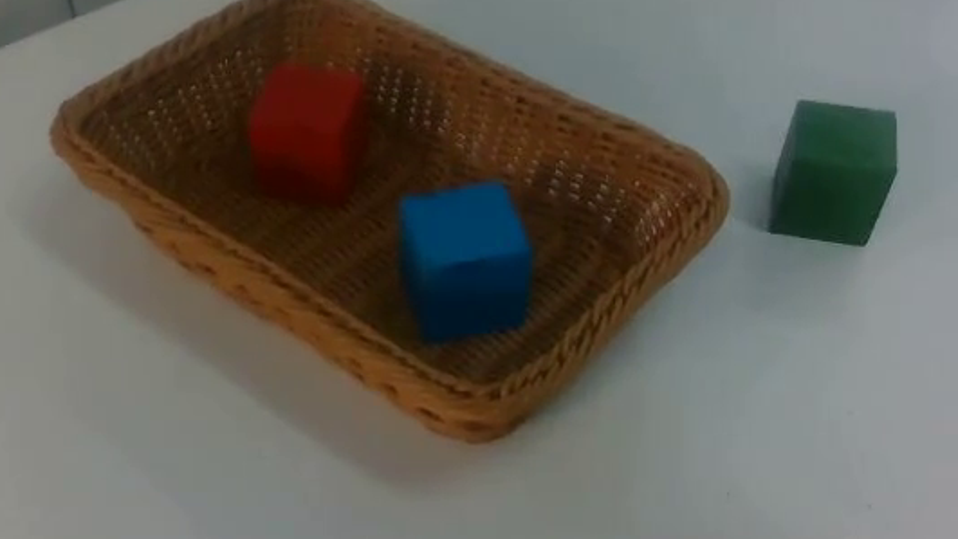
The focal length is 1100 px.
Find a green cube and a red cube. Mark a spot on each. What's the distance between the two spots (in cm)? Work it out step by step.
Green cube: at (832, 170), depth ≈ 54.4 cm
Red cube: at (305, 130), depth ≈ 54.8 cm
Offset across the image ≈ 25.8 cm
Depth offset = 54.8 - 54.4 = 0.4 cm
Total distance = sqrt(offset across the image^2 + depth offset^2) = sqrt(25.8^2 + 0.4^2) = 25.8 cm
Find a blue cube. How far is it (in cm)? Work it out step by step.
Pixel: (466, 258)
Opposite edges: (454, 189), (480, 336)
Span in pixels = sqrt((480 - 454)^2 + (336 - 189)^2) = 149 px
Physical span ≈ 7.0 cm
Distance = focal length * physical span / span in pixels = 1100 * 7.0 / 149 = 51.7 cm
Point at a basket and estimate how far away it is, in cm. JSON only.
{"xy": [435, 402], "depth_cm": 44.0}
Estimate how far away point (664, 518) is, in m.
0.47
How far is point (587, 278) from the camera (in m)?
0.55
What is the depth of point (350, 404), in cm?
51.3
